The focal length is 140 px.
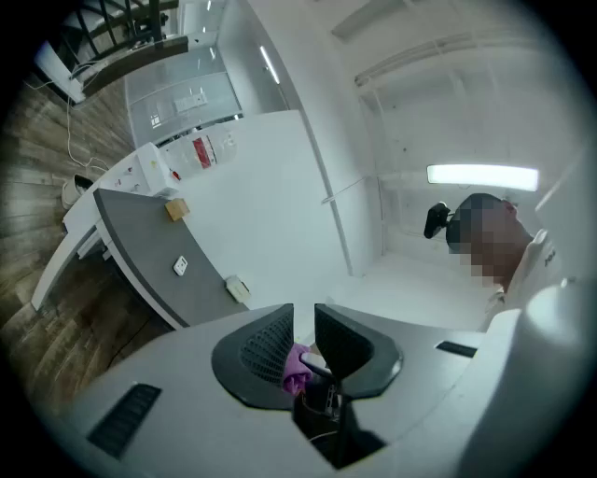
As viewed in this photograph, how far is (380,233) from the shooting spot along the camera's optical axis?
7.409ft

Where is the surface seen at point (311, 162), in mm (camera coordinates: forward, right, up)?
(1364, 100, 768)

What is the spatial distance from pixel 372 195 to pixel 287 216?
4.748 feet

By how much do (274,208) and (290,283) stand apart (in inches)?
32.46

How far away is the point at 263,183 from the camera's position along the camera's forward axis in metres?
1.152

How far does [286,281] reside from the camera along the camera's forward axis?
1.472 metres

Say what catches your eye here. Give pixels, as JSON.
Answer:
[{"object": "purple cloth", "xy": [296, 364]}]

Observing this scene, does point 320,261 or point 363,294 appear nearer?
point 320,261

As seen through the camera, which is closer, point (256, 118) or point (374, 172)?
point (256, 118)

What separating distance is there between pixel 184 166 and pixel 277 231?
0.902m

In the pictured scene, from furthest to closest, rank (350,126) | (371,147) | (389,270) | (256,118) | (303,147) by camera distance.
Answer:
(389,270)
(371,147)
(350,126)
(303,147)
(256,118)

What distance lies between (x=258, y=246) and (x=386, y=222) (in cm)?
219.0

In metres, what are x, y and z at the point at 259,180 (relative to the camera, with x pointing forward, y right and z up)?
(1.130, -0.357, 0.479)

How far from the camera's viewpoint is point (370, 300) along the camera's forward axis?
1780 mm

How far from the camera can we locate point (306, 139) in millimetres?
1284

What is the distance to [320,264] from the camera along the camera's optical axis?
1697mm

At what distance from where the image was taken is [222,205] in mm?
1013

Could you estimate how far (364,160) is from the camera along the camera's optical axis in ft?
5.793
